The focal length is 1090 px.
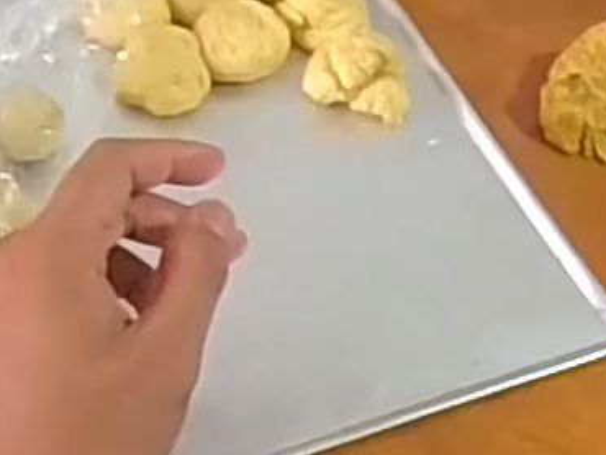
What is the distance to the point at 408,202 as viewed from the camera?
1.699ft

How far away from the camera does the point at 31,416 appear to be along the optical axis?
0.310 m

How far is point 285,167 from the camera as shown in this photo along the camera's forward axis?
0.525 m

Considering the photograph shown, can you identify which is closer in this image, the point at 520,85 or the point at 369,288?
the point at 369,288

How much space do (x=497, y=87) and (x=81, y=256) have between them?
303 millimetres

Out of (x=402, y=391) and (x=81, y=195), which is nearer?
(x=81, y=195)

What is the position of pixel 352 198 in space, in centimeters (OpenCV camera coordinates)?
(2.4, -1.4, 51.7)

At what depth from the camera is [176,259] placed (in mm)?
346

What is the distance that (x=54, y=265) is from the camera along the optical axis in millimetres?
327

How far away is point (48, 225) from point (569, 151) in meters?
0.292

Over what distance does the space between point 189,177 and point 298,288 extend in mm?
116

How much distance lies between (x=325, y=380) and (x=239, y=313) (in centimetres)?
4.7

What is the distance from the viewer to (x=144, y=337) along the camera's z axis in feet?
1.083

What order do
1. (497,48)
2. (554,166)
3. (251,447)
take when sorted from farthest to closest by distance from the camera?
(497,48)
(554,166)
(251,447)

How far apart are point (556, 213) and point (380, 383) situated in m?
0.124

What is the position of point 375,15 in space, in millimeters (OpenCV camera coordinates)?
(40, -116, 596)

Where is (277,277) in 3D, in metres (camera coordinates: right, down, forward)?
(-0.011, 0.022, 0.484)

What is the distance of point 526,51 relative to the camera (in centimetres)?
58.7

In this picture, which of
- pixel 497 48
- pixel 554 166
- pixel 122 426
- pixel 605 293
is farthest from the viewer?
pixel 497 48

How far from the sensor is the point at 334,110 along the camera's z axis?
0.549 m

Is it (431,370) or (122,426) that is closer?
(122,426)

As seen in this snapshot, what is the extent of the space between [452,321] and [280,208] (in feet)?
0.317

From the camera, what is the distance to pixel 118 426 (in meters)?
0.321
